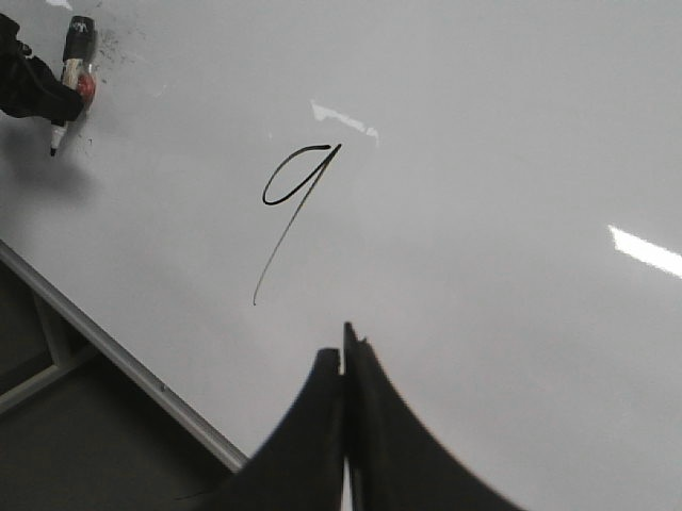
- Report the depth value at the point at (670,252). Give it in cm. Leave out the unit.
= 29.9
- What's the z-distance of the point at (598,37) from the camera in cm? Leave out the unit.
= 32.1
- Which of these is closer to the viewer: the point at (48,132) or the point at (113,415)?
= point at (48,132)
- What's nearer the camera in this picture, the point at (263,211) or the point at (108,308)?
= point at (263,211)
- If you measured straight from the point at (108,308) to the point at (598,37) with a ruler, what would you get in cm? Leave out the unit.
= 46.5
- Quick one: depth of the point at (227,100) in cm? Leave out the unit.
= 45.5
